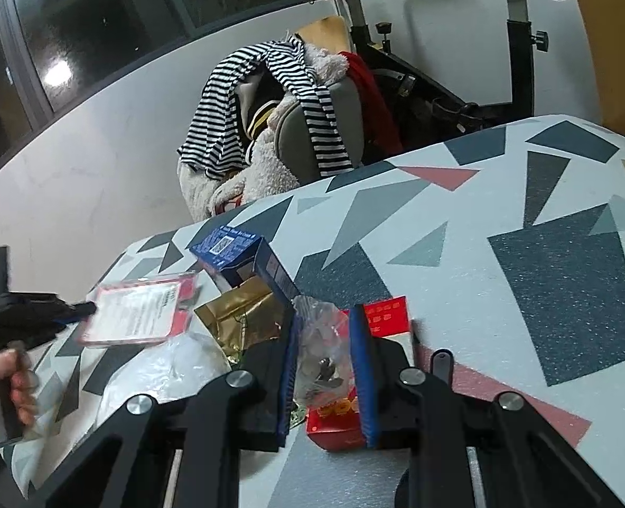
**Question:** Depth order question: does the blue box near (238,255) come after the white plastic bag near (164,373) going away from the camera?
[A] Yes [B] No
**Answer:** A

**Question:** So is the red box near (349,421) further from the camera than 7 centimetres, would you say?
[A] Yes [B] No
**Answer:** A

**Question:** How far from the camera would you say the point at (388,431) is?
[A] 6.6 centimetres [B] 3.5 centimetres
**Answer:** A

**Question:** please estimate depth for the point at (369,373)
[A] 11.8 centimetres [B] 8.3 centimetres
**Answer:** B

**Question:** Is the point at (132,72) at a shallower depth than the exercise bike near (522,70)?
[A] Yes [B] No
**Answer:** B

**Question:** Of the point at (455,175) and the gold foil wrapper near (241,315), which one is farther from the camera?
[A] the gold foil wrapper near (241,315) [B] the point at (455,175)
**Answer:** B

**Question:** What's farther from the viewpoint: the point at (342,209) or the point at (453,331)?
[A] the point at (453,331) [B] the point at (342,209)
**Answer:** B

**Question:** What depth does the camera see the point at (445,311) at?
[A] 20.1 centimetres [B] 38.2 centimetres
**Answer:** A

